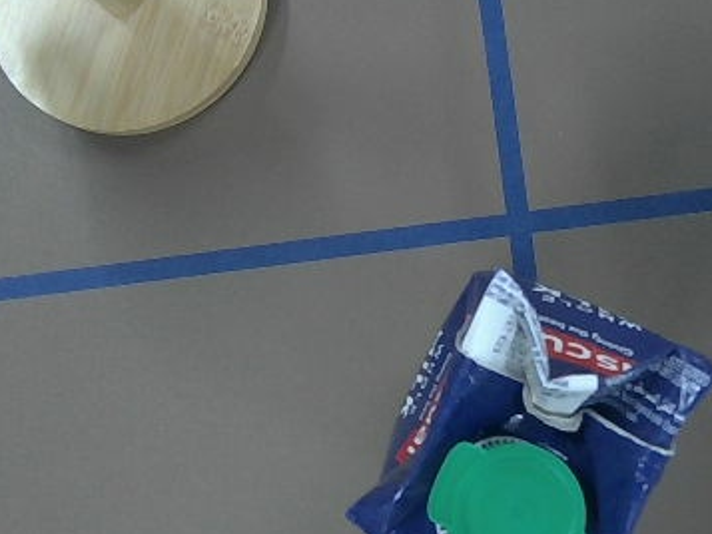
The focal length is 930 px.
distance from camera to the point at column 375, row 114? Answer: Around 16.5 inches
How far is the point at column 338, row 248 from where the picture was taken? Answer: Around 16.3 inches
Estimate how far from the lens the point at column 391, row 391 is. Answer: Around 15.9 inches
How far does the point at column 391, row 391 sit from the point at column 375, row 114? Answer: Around 4.9 inches
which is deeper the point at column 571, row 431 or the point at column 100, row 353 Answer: The point at column 100, row 353
